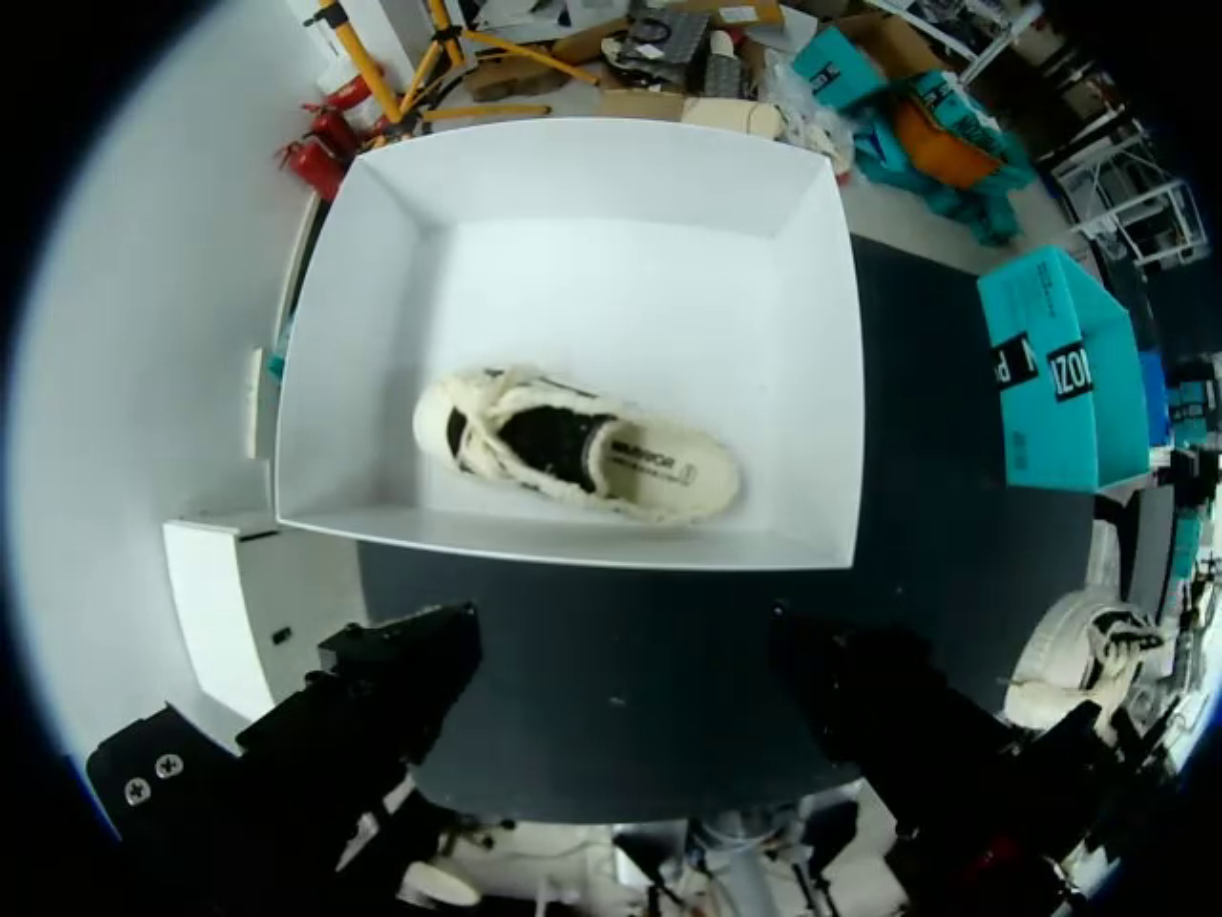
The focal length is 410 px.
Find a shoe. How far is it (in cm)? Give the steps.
Position in the image: (520, 428)
Edges: (560, 502), (593, 394)
Size in pixels = √((593 − 560)² + (502 − 394)²) = 113 px
Physical size ≈ 7.9 cm
Distance from the camera = focal length × physical size ÷ size in pixels = 410 × 7.9 ÷ 113 = 28.7 cm
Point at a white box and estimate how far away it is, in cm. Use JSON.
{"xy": [663, 266], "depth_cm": 34.2}
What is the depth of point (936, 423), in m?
0.350
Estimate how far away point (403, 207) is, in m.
0.292
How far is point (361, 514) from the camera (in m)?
0.270
